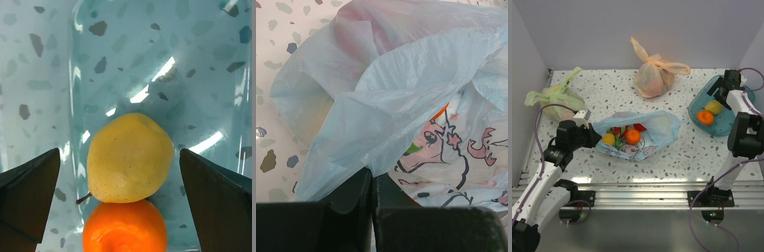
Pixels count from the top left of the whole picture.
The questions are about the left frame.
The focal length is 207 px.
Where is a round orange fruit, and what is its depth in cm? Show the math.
Position in the image: (125, 231)
Endpoints: (84, 225), (165, 225)
Apparent size = 165 - 84 = 81 px
True size ≈ 7.9 cm
Distance from the camera = focal length * true size / apparent size = 207 * 7.9 / 81 = 20.2 cm
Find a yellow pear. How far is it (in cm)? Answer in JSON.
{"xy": [127, 157], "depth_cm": 16.1}
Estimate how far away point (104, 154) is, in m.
0.166
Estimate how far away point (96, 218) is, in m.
0.198
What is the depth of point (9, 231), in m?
0.083
